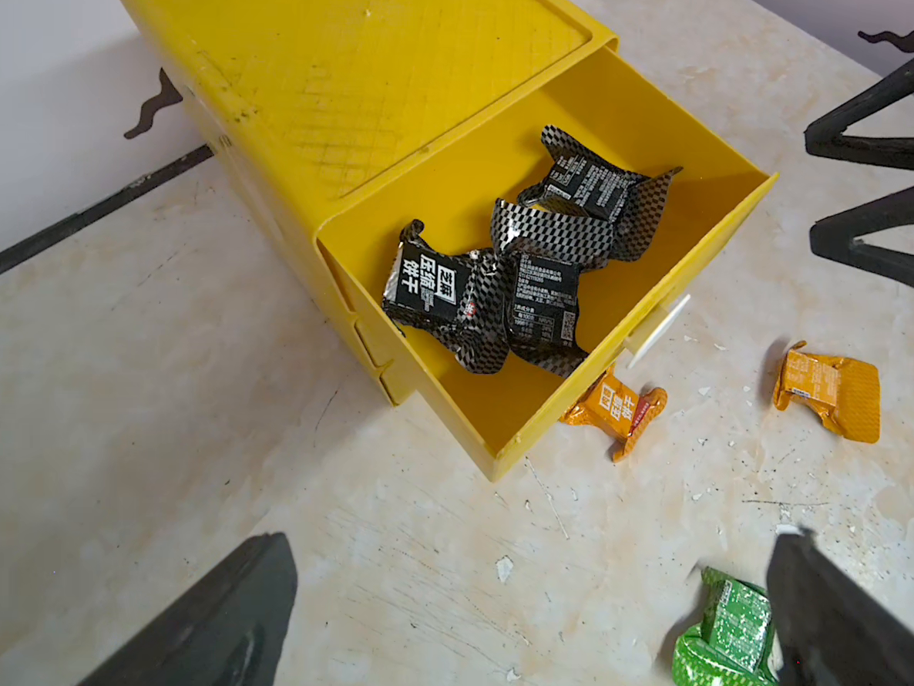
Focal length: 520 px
### what sideways move puts the gripper in line with the black cookie packet at (586, 186)?
Right: 39 mm

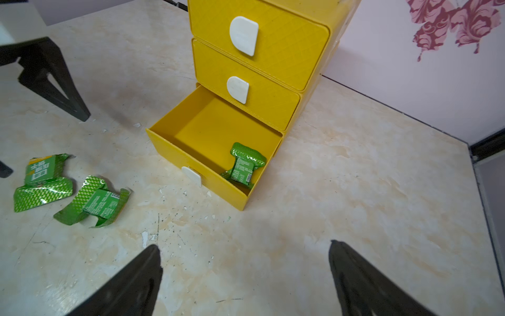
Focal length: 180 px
### what sideways move puts the gripper in line with the yellow drawer at (292, 38)?
Right: 48 mm

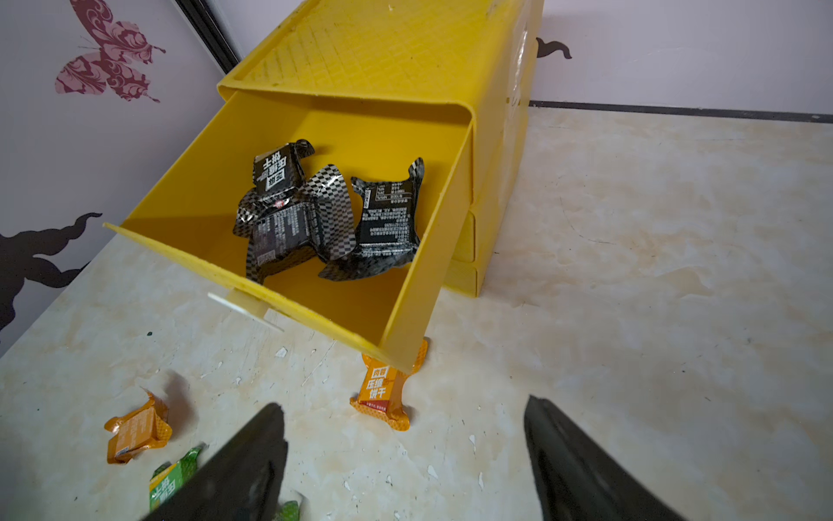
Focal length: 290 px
### what sideways move puts the gripper in line with the small white tab handle?
Left: 83 mm

